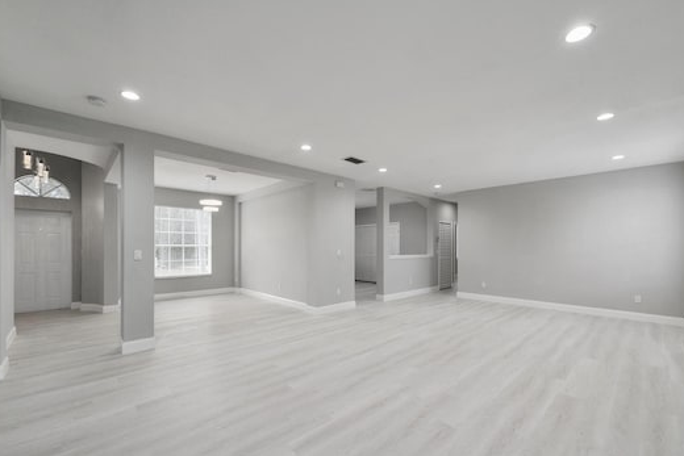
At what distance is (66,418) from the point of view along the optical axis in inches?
90.6

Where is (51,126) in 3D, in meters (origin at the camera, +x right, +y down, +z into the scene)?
(-2.99, -1.03, 3.39)

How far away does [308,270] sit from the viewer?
6.17 metres

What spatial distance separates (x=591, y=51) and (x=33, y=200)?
8.77m

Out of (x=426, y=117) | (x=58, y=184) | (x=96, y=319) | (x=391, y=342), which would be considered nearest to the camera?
(x=426, y=117)

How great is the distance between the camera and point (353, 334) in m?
4.51

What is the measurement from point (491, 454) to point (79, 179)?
8403 millimetres

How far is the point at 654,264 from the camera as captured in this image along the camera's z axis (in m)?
5.23

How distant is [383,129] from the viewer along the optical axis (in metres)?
3.86

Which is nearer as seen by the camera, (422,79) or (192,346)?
(422,79)

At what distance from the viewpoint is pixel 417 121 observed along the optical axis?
3.60m

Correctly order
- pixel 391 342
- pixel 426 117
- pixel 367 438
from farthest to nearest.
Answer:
pixel 391 342
pixel 426 117
pixel 367 438

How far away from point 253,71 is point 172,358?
3127 mm

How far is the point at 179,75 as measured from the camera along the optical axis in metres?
2.70

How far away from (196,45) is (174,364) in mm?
3038

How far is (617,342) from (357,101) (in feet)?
14.7

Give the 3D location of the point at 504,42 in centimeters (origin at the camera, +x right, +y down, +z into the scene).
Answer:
(109, -124, 221)

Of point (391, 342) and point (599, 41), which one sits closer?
point (599, 41)

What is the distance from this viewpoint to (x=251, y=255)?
8.24 meters

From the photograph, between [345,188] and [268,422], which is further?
[345,188]

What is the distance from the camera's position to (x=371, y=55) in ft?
7.81

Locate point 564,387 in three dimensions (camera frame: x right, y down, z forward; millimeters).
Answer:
(1996, 1429, 2756)

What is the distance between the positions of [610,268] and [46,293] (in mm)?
10782
